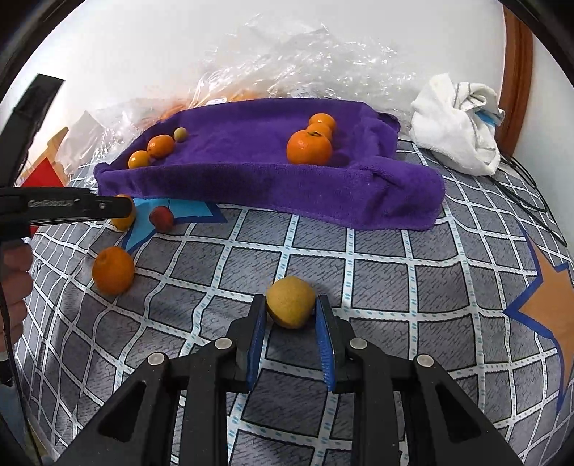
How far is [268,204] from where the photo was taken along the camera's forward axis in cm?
17.9

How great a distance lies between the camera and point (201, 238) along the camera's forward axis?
0.168 metres

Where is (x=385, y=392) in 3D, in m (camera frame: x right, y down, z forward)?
(0.029, 0.046, 0.048)

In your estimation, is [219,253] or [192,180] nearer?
[219,253]

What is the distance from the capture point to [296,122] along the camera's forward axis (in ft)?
0.973

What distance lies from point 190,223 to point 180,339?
102mm

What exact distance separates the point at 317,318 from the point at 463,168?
0.240 meters

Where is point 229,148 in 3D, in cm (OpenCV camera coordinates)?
(-7.1, -10.7, 26.1)

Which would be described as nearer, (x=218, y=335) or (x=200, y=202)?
(x=218, y=335)

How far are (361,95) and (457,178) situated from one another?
0.235 metres

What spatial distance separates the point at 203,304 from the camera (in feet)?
0.419

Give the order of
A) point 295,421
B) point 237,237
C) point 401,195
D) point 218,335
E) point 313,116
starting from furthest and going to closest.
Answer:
1. point 313,116
2. point 237,237
3. point 401,195
4. point 218,335
5. point 295,421

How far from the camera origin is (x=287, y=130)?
0.280m

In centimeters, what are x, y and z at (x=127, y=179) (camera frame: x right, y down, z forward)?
(-18.5, -6.5, 20.6)

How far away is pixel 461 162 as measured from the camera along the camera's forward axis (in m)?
0.187

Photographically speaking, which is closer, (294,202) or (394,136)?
(294,202)

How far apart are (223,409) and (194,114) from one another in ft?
1.371

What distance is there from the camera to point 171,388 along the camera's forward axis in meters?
0.056

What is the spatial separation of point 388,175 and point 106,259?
21.7 cm

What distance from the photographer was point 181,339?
0.112m

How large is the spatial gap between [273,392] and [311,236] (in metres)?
0.105

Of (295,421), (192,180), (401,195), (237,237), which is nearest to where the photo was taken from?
(295,421)

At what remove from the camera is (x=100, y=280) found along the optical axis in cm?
12.3
